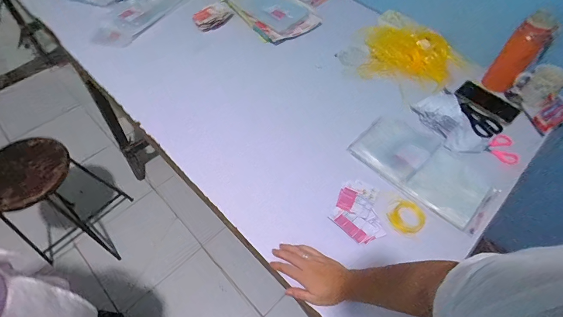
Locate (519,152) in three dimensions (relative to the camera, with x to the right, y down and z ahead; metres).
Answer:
(0.610, -0.016, 0.818)

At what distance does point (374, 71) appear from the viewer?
1031 mm

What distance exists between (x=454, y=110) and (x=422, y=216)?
335mm

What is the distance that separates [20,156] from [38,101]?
1.022 meters

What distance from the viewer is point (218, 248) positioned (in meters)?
1.413

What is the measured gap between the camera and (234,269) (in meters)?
1.373

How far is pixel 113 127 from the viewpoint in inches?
54.04

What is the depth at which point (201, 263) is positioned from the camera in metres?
1.381

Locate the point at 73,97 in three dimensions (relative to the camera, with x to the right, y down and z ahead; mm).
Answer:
(-1215, -356, 1860)

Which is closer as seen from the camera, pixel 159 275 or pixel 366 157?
pixel 366 157

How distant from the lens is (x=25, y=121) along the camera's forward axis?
6.101 feet

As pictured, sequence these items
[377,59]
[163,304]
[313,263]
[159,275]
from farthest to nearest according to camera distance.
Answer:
[159,275]
[163,304]
[377,59]
[313,263]

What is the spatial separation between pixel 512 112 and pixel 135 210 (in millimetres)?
1563

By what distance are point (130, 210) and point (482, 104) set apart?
4.953 feet

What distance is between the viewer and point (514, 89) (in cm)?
90.3

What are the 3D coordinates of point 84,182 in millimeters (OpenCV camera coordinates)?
(-918, 111, 1486)

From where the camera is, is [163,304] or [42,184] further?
[163,304]

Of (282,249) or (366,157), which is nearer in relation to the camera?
(282,249)

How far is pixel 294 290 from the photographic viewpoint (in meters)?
0.612

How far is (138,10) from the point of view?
1.132 meters

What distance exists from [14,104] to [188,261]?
142.6 centimetres

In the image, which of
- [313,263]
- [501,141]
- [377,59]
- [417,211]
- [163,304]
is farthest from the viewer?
[163,304]

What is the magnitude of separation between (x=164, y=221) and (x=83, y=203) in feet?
1.240
